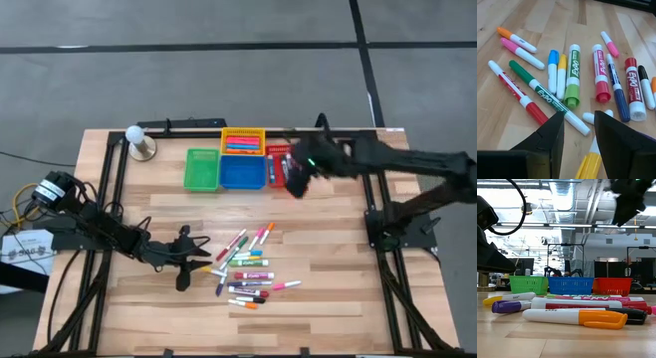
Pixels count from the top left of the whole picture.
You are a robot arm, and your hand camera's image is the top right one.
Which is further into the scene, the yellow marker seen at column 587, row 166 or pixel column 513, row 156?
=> The yellow marker seen at column 587, row 166.
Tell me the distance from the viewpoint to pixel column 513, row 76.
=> Roughly 0.207 meters.
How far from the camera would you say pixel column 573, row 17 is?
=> Roughly 0.389 meters.
